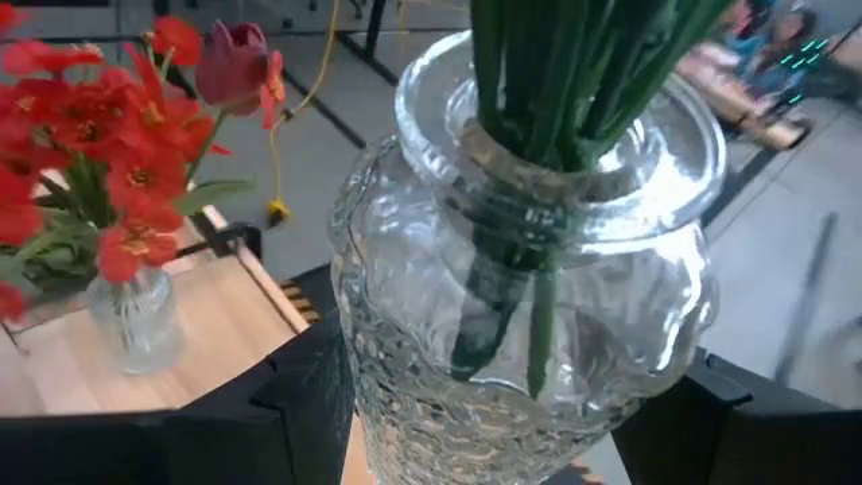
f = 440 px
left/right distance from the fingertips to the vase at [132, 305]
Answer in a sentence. The horizontal offset in the image from the tool tip to the vase at [132, 305] is 250 millimetres to the left.
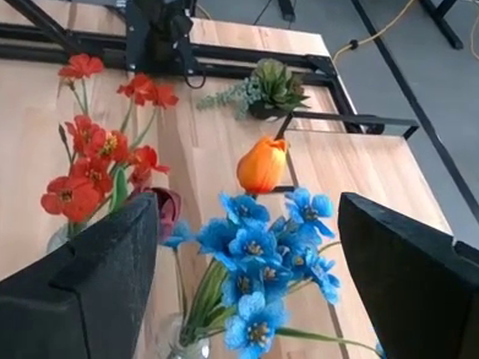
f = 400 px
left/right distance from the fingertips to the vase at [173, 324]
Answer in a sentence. The horizontal offset in the image from the tool tip to the vase at [173, 324] is 52 millimetres to the left.
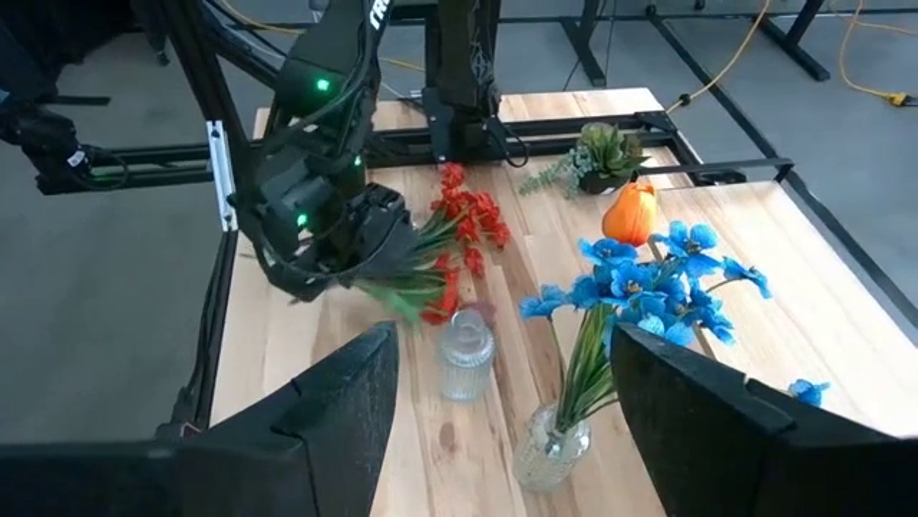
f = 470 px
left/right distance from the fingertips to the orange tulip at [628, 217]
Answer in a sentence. The horizontal offset in the image from the tool tip to the orange tulip at [628, 217] is 92 millimetres to the right.
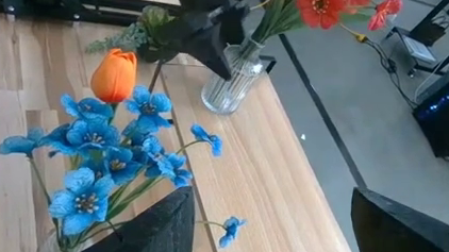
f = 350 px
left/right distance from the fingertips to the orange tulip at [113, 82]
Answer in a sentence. The horizontal offset in the image from the tool tip to the orange tulip at [113, 82] is 116 millimetres to the left.
